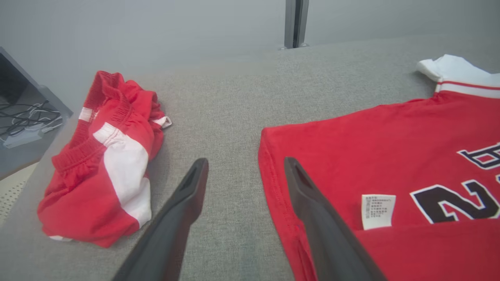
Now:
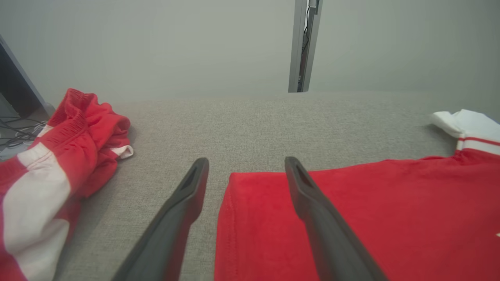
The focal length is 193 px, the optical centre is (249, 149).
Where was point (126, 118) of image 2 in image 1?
[154, 92]
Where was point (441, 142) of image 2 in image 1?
[424, 86]
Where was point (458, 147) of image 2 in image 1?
[436, 90]
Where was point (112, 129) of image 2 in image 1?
[151, 104]
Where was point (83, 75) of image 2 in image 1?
[72, 51]
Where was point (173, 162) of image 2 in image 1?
[208, 126]
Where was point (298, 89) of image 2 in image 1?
[294, 41]
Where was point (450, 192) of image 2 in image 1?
[427, 126]
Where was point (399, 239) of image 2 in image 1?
[388, 161]
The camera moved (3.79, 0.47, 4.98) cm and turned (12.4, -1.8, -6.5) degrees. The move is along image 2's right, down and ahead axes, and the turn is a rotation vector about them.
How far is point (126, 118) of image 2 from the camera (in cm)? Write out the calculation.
Match in image 1: (154, 92)
Lens distortion: small
With the camera's turn undone = (154, 92) rotated by (-12.4, 1.8, 6.5) degrees = (170, 126)
Parallax in x = 170 - 126 = 44 px
Pixels from centre = 170 - 249 = -79 px
Depth = (focal length × move right - pixels from centre × move ahead) / parallax = (193 × 3.79 - (-79) × 4.98) / 44 = (731.47 - (-393.42)) / 44 = 1124.89 / 44 = 25.6 cm
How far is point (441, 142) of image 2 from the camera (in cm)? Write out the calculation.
Match in image 1: (424, 86)
Lens distortion: too large to triangulate
Depth ≈ 21.6 cm
